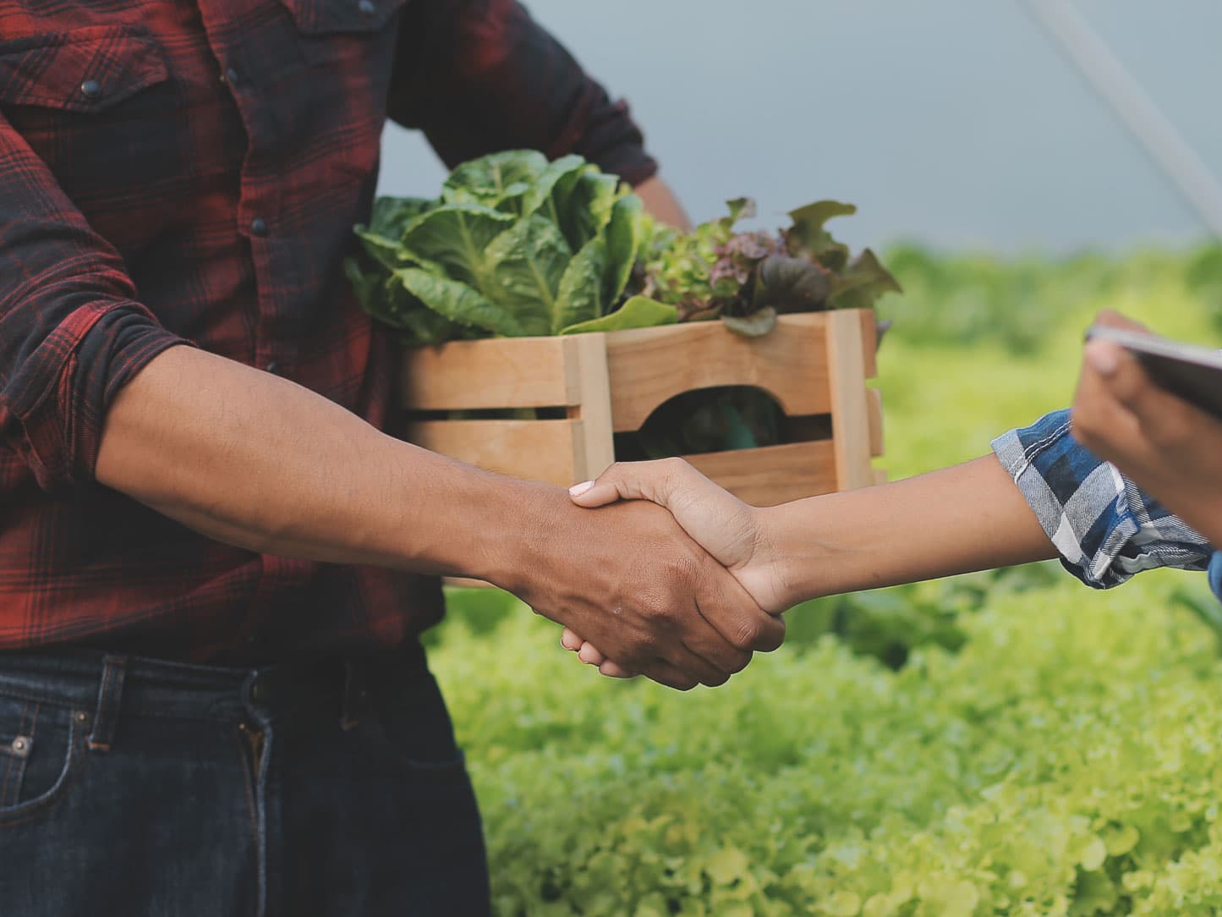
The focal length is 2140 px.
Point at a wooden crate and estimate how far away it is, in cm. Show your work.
Position in the image: (643, 384)
Endpoints: (401, 402), (878, 398)
Size in pixels = sqrt((878 - 401)^2 + (402 - 398)^2) = 477 px
True size: about 30.0 cm
Distance = focal length * true size / size in pixels = 2140 * 30.0 / 477 = 134.6 cm
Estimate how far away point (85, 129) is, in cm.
124.8
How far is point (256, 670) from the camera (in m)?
1.33
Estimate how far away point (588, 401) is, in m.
1.29
